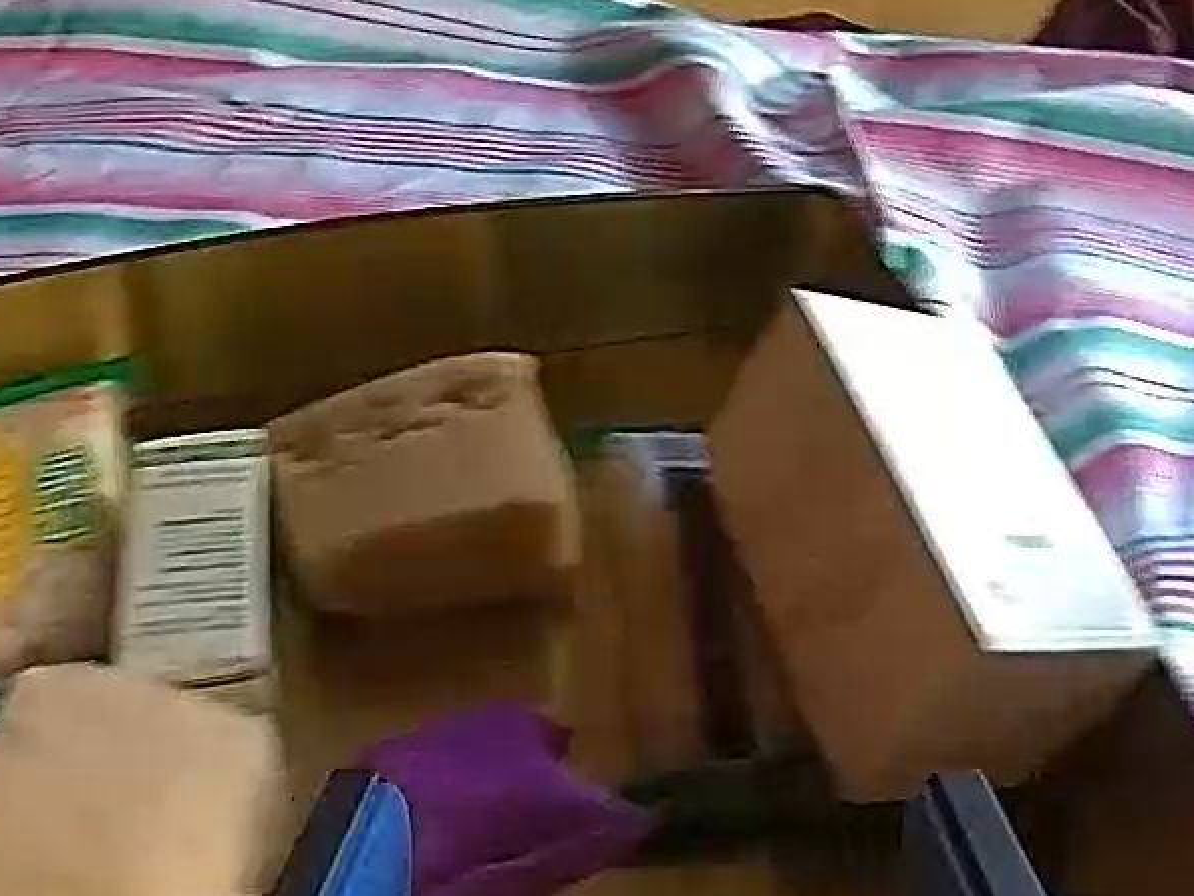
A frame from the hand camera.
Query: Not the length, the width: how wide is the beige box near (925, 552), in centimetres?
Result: 7.0 centimetres
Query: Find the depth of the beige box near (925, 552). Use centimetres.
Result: 21.4 centimetres
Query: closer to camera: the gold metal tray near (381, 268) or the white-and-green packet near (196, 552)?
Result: The white-and-green packet
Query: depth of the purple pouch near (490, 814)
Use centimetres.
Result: 20.3 centimetres
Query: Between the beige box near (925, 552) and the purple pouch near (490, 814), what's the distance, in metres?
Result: 0.088 metres
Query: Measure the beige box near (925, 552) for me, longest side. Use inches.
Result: 4.3 inches
